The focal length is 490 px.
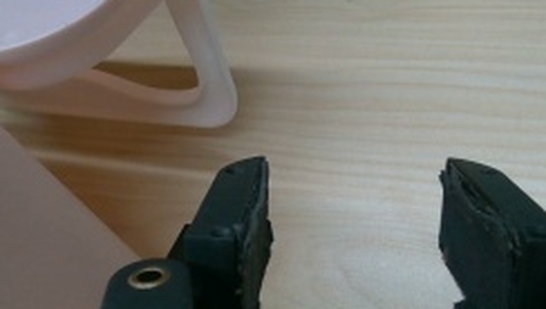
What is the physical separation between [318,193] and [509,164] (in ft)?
0.283

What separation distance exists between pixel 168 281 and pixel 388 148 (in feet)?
0.581

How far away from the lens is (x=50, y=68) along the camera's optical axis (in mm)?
168

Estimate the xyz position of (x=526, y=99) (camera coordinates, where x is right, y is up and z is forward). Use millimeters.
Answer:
(122, 26, 225)

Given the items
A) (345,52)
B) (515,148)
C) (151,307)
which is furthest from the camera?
(345,52)

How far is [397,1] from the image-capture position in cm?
29.4

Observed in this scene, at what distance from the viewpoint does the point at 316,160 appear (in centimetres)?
23.8

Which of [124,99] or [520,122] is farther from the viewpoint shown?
[124,99]

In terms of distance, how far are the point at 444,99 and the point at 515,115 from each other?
3.5cm

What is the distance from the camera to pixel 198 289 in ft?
0.245

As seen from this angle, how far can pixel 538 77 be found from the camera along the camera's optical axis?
0.231 m

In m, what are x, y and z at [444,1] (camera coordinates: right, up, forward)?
(0.102, 0.091, 0.283)

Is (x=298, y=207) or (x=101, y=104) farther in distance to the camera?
(x=101, y=104)

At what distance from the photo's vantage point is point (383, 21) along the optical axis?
0.939 feet

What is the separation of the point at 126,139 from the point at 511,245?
0.246 metres

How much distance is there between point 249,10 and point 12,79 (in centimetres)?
19.0

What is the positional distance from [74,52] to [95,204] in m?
0.112

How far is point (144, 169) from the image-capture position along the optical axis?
26.6 cm

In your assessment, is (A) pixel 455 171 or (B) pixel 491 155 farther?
(B) pixel 491 155

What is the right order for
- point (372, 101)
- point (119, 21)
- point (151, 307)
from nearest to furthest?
point (151, 307) < point (119, 21) < point (372, 101)

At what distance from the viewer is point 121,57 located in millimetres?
334

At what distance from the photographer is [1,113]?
13.12 inches

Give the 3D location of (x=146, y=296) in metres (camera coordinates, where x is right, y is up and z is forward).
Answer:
(-0.017, -0.019, 0.066)
